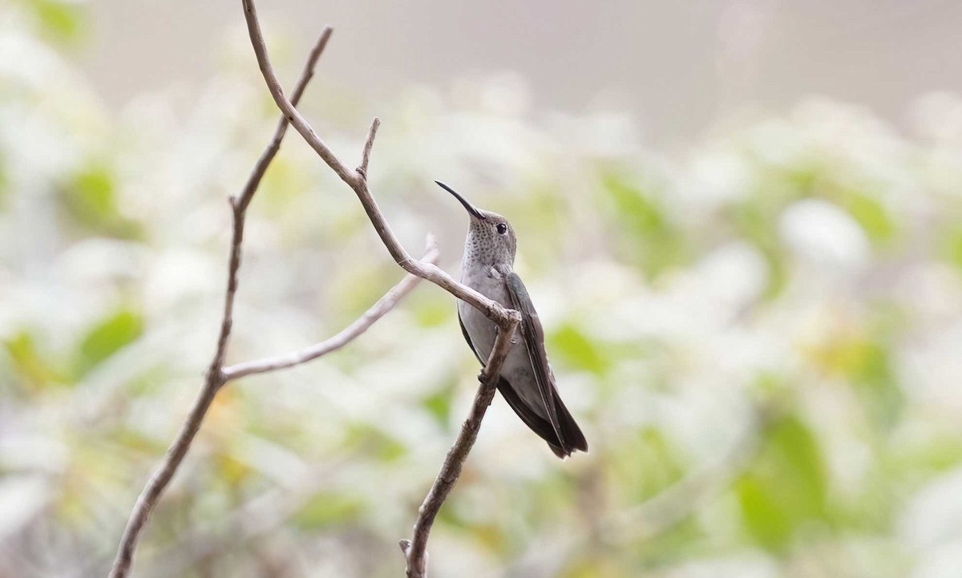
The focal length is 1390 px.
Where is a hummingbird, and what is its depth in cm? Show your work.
Pixel: (523, 354)
Opposite edges: (438, 181), (562, 458)
Apparent size = √((562 − 438)² + (458 − 181)²) = 303 px
Physical size ≈ 9.8 cm
Distance from the camera = focal length × physical size / apparent size = 1390 × 9.8 / 303 = 45.0 cm
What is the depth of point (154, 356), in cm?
63.5
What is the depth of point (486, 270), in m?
0.47
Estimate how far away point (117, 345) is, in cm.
65.3
